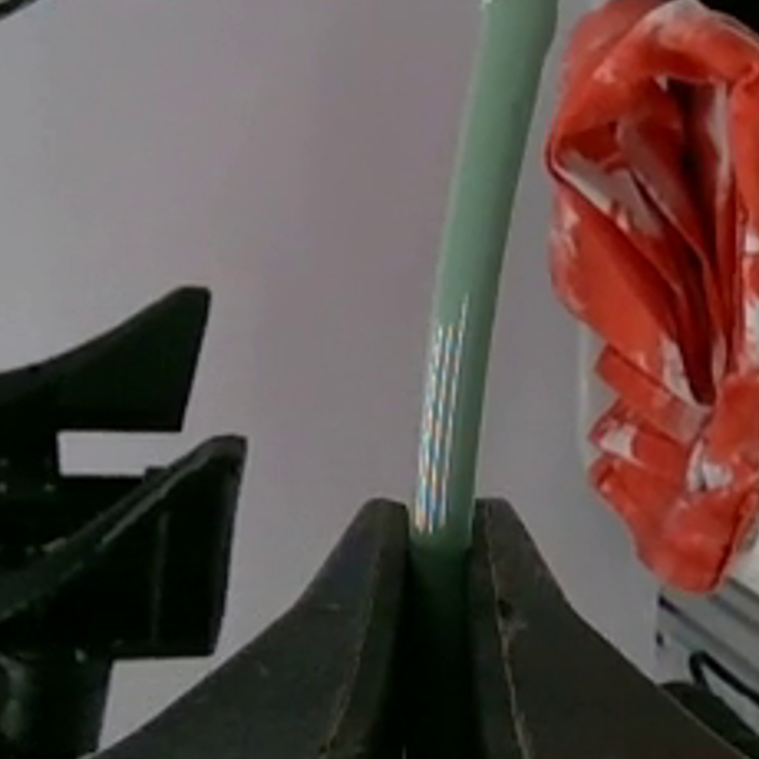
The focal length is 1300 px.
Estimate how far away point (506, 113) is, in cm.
12.3
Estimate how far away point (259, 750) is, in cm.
7.8
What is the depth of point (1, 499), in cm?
49.4
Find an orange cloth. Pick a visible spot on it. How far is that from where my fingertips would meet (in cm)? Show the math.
Where the fingertips would meet: pixel (439, 513), depth ~ 14.9 cm
Orange cloth: pixel (688, 311), depth ~ 63.2 cm
Forward = object depth - fingertip depth = 63.2 - 14.9 = 48.3 cm
Right of the fingertips ~ 10.9 cm
Down from the fingertips ~ -3.3 cm
Total distance = sqrt(forward**2 + right**2 + down**2) = sqrt(48.3**2 + 10.9**2 + (-3.3)**2) = 49.6 cm
